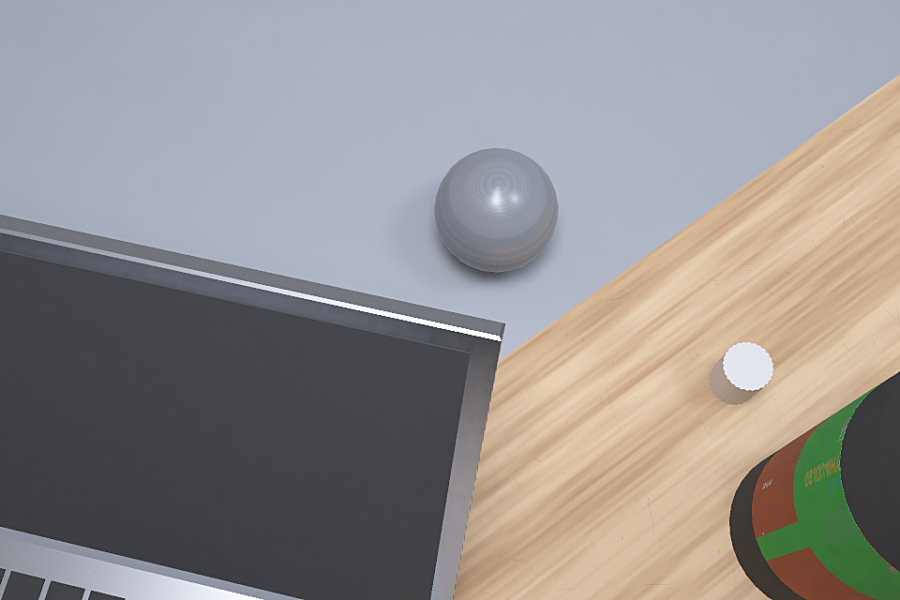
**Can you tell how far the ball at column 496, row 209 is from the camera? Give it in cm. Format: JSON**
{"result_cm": 47.9}

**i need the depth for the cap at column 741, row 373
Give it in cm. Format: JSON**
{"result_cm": 48.3}

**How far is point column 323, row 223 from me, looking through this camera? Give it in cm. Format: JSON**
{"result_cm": 54.1}

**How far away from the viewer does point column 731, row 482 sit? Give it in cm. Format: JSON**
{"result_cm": 49.5}

